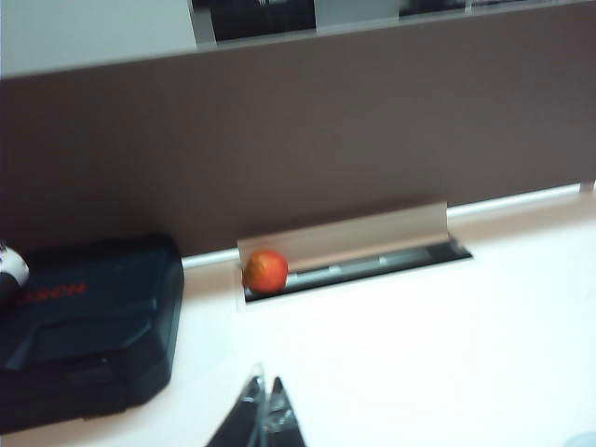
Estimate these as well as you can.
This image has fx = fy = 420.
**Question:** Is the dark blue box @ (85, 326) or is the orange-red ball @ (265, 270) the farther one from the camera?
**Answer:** The orange-red ball is further.

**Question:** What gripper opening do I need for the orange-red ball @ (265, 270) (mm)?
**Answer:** Best guess: 71 mm.

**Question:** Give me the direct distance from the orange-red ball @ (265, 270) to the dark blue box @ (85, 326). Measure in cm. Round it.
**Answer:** ~25 cm

